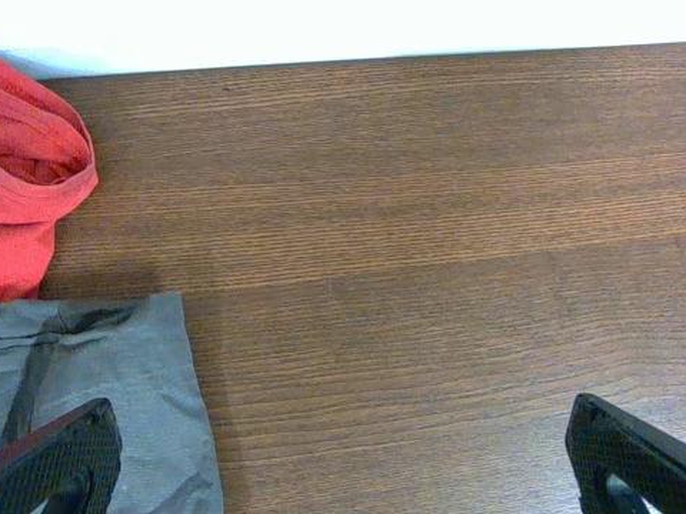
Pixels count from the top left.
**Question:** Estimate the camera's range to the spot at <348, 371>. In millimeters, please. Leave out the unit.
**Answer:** 284

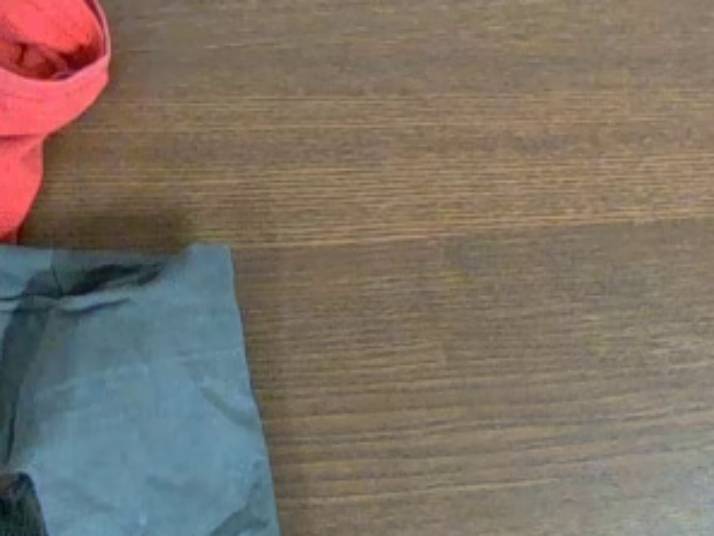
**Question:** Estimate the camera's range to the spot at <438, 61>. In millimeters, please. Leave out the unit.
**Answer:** 345

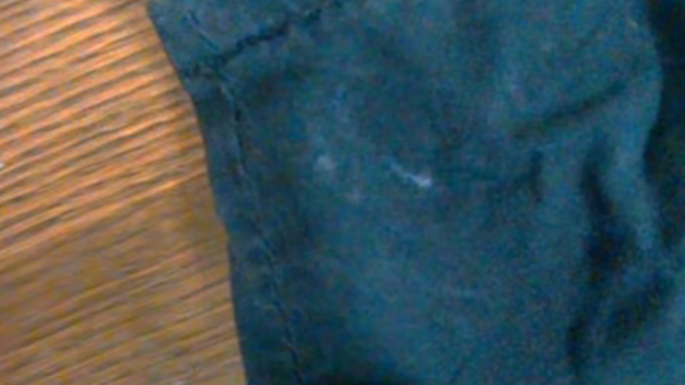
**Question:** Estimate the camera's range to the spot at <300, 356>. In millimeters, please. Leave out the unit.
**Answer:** 101

